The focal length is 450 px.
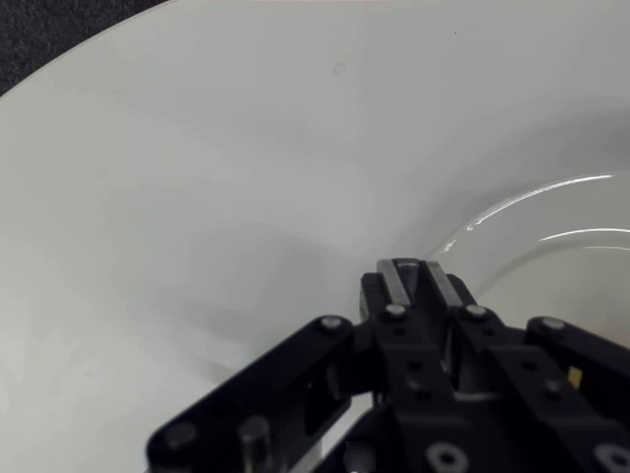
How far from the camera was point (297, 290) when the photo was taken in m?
0.309

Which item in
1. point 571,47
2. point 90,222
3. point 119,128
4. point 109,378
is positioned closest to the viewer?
point 571,47

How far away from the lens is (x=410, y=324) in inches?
4.68

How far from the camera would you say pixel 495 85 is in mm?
259

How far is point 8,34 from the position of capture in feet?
3.460

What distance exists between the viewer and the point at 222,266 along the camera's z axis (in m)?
0.314

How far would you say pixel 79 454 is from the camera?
0.375 metres

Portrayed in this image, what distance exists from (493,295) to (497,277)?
14 millimetres

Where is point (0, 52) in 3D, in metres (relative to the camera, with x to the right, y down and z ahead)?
(-0.741, -0.433, 1.069)

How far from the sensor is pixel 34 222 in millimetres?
328

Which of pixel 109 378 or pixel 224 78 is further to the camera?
pixel 109 378

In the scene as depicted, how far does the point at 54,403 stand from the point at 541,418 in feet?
1.294

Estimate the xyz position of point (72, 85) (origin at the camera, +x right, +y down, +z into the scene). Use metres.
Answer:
(-0.159, -0.099, 0.298)

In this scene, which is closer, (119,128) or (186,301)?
(119,128)

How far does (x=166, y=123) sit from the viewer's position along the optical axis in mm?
294

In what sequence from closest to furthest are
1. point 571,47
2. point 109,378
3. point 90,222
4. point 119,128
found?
1. point 571,47
2. point 119,128
3. point 90,222
4. point 109,378

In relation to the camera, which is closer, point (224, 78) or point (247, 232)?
point (224, 78)

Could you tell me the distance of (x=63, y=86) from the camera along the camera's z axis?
0.979 ft

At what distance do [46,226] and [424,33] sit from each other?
287 millimetres

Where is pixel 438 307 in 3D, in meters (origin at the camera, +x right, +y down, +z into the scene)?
(0.038, 0.022, 0.138)

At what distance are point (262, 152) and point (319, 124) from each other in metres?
0.041

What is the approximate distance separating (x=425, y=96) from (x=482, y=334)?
0.186 meters

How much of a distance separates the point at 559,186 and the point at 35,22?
3.939 feet
